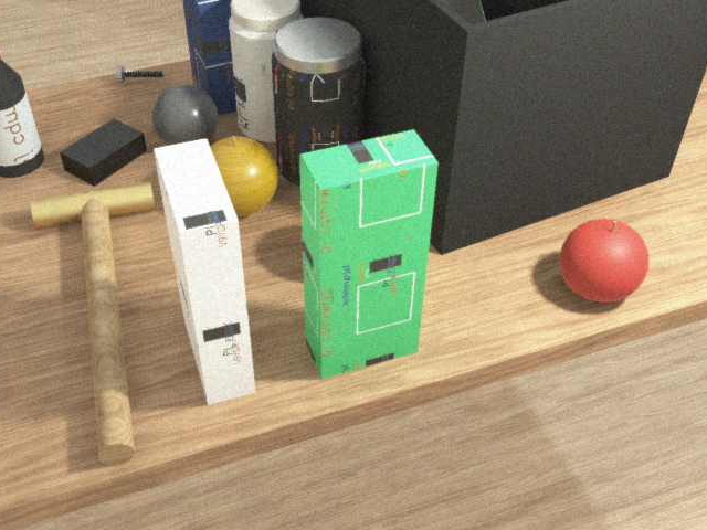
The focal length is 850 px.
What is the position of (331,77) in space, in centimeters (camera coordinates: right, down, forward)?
(-1.9, -16.3, 73.9)

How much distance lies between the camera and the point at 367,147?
560mm

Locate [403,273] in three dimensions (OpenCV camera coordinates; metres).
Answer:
(0.036, 0.006, 0.611)

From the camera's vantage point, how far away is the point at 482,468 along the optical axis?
1.41 m

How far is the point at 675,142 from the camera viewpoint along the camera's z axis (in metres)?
0.82

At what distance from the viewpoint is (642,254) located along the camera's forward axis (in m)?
0.69

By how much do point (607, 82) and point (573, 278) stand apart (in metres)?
0.17

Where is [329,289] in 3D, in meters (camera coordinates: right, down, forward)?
(-0.017, 0.017, 0.594)

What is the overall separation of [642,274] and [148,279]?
41.3 centimetres

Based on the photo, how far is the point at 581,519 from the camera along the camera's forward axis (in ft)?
4.42

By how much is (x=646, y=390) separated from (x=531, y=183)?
0.90 metres

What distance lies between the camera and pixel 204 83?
2.952ft

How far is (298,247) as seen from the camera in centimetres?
76.8

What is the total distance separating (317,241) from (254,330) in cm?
16.0

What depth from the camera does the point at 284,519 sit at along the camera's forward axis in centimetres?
133.2

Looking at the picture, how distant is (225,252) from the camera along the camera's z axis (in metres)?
0.54

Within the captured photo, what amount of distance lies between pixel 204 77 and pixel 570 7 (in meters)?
0.41

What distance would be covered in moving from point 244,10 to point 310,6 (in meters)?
0.09
